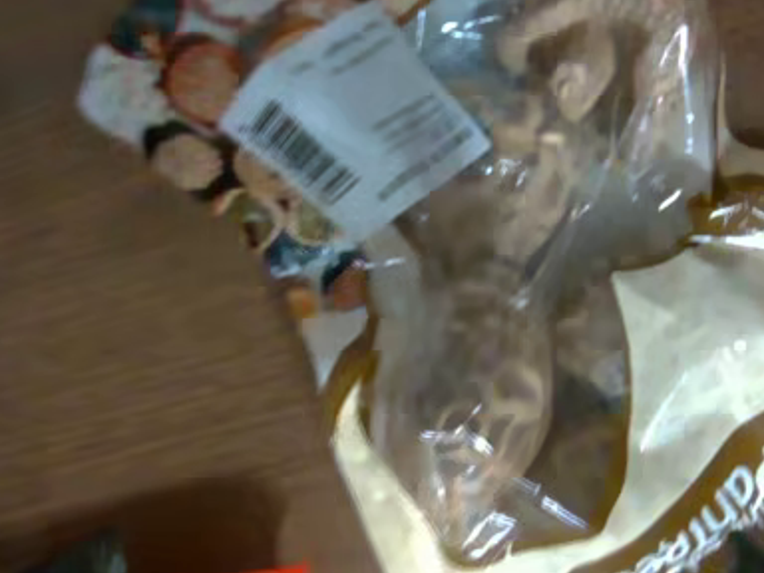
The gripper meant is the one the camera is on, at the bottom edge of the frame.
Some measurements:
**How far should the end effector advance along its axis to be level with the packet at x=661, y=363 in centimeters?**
~5.7 centimetres.

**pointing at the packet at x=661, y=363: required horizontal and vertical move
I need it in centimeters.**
Right: 5.3 centimetres; up: 0.3 centimetres.

